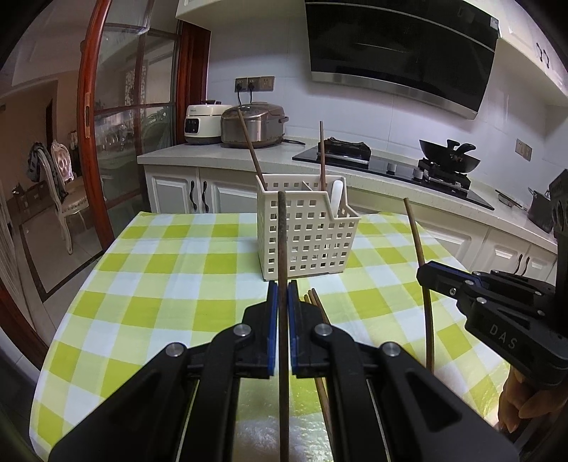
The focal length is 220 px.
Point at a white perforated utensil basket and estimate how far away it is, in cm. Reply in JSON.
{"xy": [320, 238], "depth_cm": 31.4}
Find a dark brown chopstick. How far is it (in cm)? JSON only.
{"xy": [259, 172], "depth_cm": 31.6}
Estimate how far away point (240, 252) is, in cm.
39.7
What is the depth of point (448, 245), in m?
0.596
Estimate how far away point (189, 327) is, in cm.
24.5
